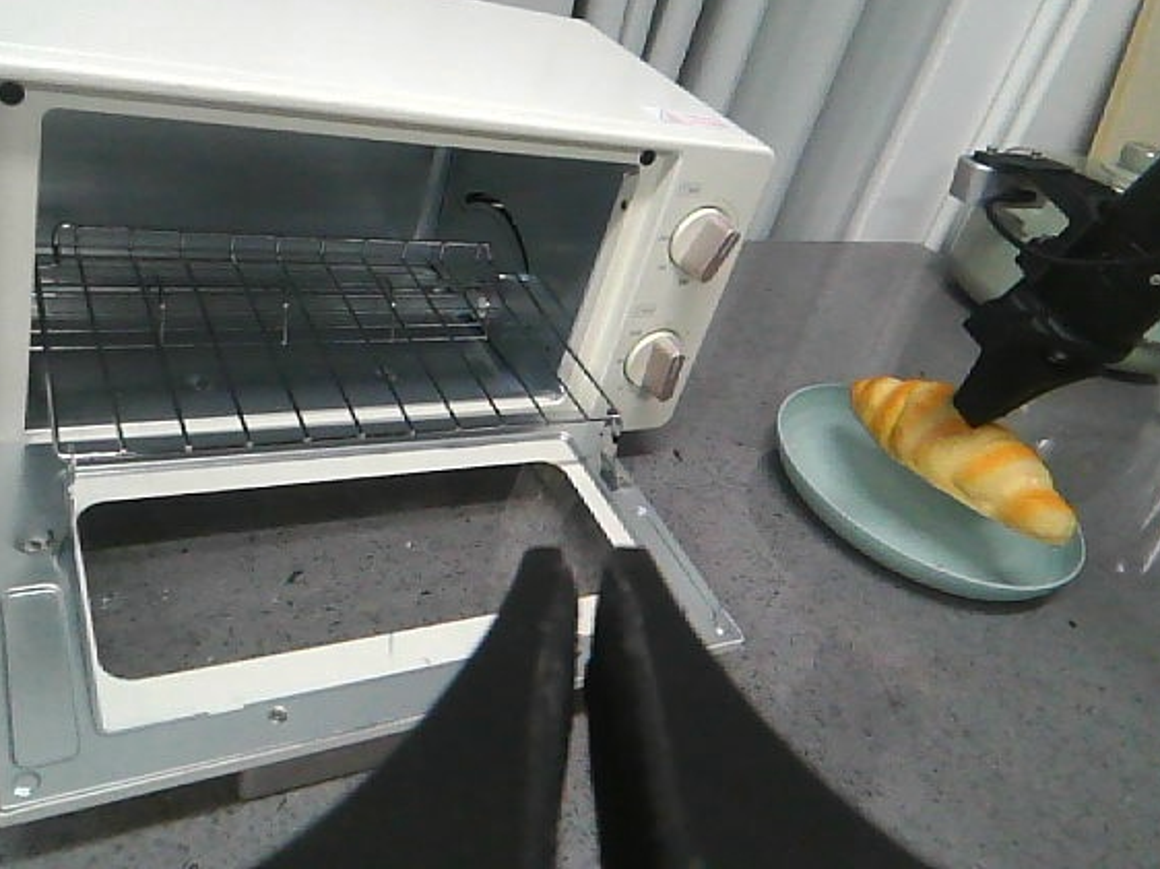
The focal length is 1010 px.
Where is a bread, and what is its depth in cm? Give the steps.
Position in the image: (987, 467)
Endpoints: (861, 379), (1075, 526)
Apparent span = √((1075 − 861)² + (526 − 379)²) = 260 px
Physical span ≈ 15.0 cm
Depth = focal length × physical span ÷ apparent span = 1010 × 15.0 ÷ 260 = 58.3 cm
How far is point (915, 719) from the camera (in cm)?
48.9
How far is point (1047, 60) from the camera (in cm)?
110.0
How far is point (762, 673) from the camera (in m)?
0.485
